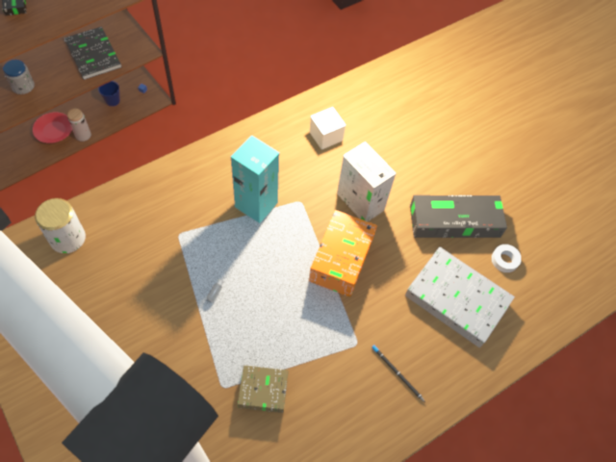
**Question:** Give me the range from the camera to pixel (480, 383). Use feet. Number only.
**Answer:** 4

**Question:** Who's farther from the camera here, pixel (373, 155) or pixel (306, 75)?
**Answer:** pixel (306, 75)

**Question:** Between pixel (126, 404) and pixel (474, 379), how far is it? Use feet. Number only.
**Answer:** 3

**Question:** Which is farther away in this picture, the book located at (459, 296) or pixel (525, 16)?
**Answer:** pixel (525, 16)

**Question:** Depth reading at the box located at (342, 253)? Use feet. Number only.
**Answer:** 4

